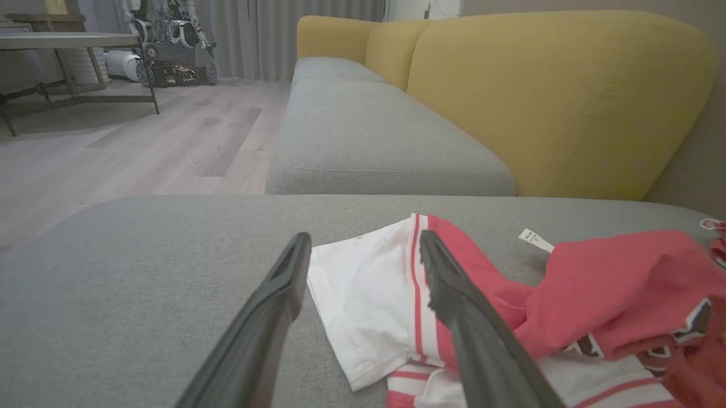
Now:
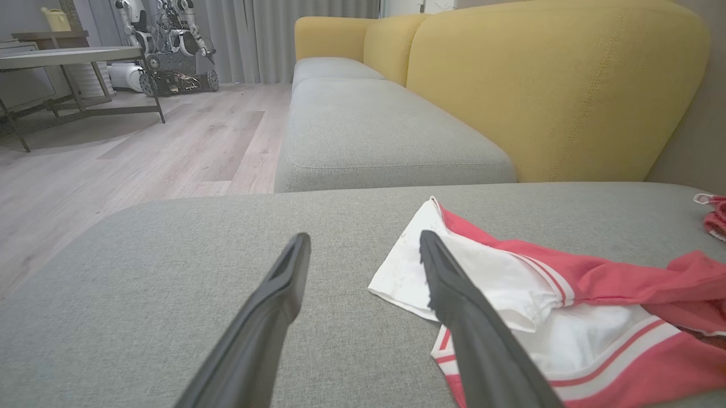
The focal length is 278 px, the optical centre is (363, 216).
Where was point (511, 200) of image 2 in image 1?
[513, 215]
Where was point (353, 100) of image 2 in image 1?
[352, 101]
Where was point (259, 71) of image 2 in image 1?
[259, 67]
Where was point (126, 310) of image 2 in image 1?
[83, 322]
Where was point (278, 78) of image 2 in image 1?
[278, 75]
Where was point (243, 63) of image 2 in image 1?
[243, 58]
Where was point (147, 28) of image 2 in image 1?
[147, 17]
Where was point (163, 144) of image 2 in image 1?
[155, 135]
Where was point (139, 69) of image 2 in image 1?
[137, 58]
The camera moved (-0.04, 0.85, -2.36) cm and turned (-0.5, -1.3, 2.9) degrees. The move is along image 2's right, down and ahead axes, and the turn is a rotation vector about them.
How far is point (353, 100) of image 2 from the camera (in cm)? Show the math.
In image 1: (352, 101)
Lens distortion: small
Without the rotation = (352, 101) rotated by (0.5, 1.3, -2.9) degrees = (352, 99)
Parallax in x = 352 - 353 = -1 px, too small to triangulate
Depth by eye ≈ 94.1 cm
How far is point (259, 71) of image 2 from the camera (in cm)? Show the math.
In image 1: (259, 67)
Lens distortion: small
Without the rotation = (259, 67) rotated by (0.5, 1.3, -2.9) degrees = (258, 70)
Parallax in x = 258 - 259 = -1 px, too small to triangulate
Depth by eye ≈ 322.2 cm
